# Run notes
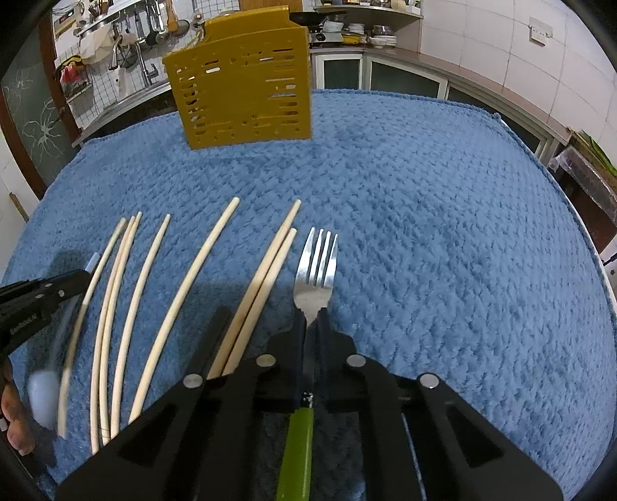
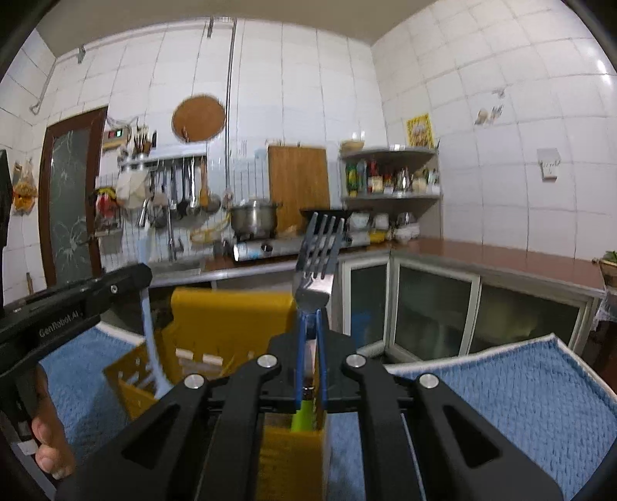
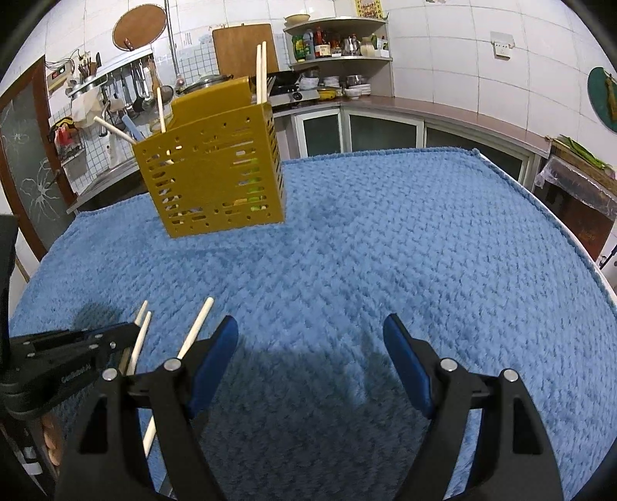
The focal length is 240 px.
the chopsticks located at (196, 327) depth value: 159 millimetres.
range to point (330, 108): 1145 millimetres.
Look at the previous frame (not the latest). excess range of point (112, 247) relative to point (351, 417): 921 millimetres.
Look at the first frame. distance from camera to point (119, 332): 122 millimetres.
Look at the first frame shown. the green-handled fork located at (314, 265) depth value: 146 millimetres.
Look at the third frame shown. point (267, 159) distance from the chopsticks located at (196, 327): 163 millimetres.
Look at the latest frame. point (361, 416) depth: 107 millimetres.
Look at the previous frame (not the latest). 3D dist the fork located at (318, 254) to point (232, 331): 83 millimetres.
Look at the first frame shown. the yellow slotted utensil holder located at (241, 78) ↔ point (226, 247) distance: 172 millimetres.
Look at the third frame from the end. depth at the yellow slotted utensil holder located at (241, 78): 182 millimetres.
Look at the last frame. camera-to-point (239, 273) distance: 204 millimetres.
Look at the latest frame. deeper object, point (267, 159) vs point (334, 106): Point (334, 106).
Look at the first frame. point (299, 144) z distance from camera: 235 millimetres.
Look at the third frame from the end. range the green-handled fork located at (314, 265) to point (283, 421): 92 millimetres.
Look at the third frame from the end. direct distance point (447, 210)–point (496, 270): 65 millimetres.
